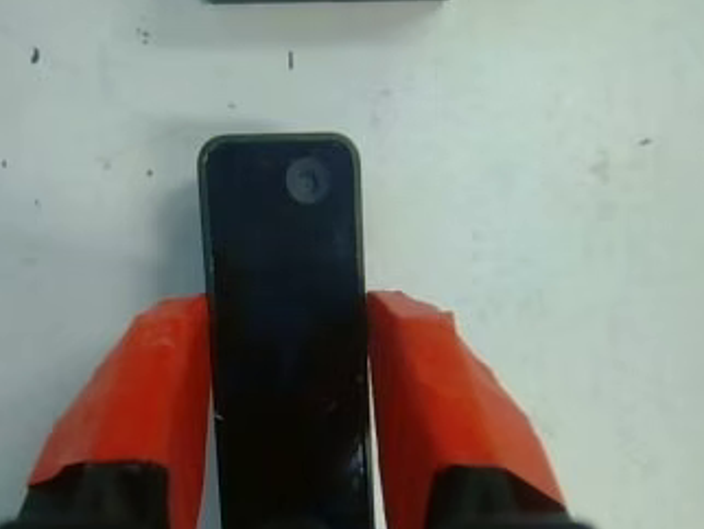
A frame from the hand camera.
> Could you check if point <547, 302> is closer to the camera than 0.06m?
no
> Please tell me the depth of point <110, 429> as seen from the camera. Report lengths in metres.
Somewhere near 0.075m.
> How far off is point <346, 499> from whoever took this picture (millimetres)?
It's 116mm away.
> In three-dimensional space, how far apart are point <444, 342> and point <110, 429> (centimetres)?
Around 5.0cm, point to point.
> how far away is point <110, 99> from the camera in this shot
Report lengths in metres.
About 0.124m from the camera.
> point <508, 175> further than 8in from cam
no
